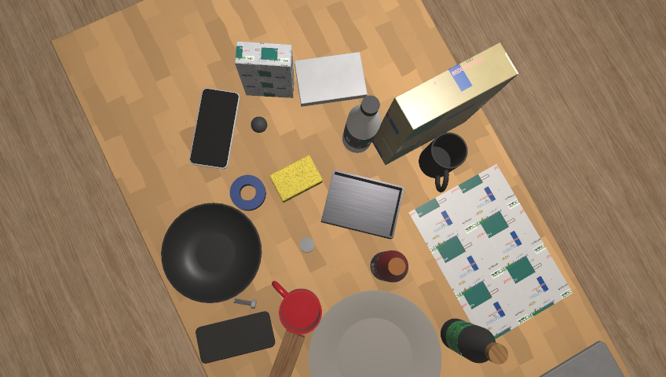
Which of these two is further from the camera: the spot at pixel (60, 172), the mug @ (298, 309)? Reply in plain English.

Out of the spot at pixel (60, 172) and the mug @ (298, 309), the one further from the camera is the spot at pixel (60, 172).

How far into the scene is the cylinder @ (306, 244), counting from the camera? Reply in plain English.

From where the picture was taken, the cylinder @ (306, 244) is about 99.1 centimeters away.

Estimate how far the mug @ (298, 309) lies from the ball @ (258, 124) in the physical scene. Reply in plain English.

The direct distance between the ball @ (258, 124) and the mug @ (298, 309) works out to 36.9 centimeters.

